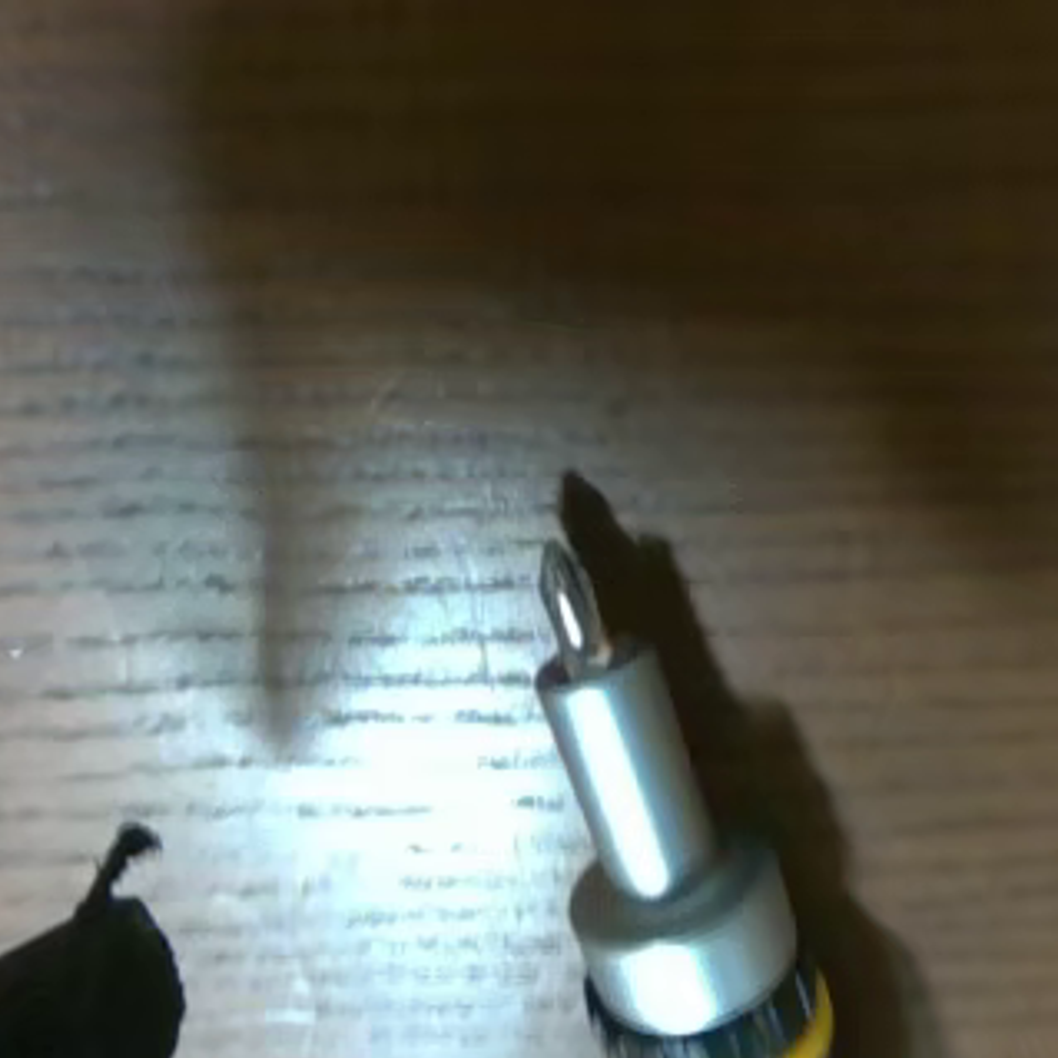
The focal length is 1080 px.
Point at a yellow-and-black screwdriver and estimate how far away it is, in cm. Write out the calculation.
Position in the image: (708, 996)
Edges: (574, 930), (767, 850)
Size in pixels = √((767 − 574)² + (930 − 850)²) = 209 px
Real size ≈ 2.1 cm
Distance from the camera = focal length × real size ÷ size in pixels = 1080 × 2.1 ÷ 209 = 10.9 cm
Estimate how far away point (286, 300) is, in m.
0.10
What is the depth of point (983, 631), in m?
0.11
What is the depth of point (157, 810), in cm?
11.7
